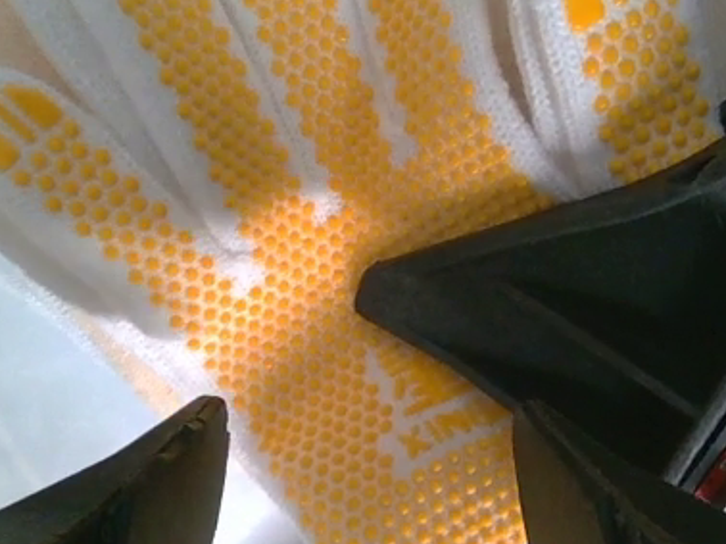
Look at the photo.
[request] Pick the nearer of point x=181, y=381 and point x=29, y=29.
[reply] Point x=29, y=29
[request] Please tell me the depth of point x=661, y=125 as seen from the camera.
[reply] Approximately 14 centimetres
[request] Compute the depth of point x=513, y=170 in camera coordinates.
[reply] Approximately 16 centimetres
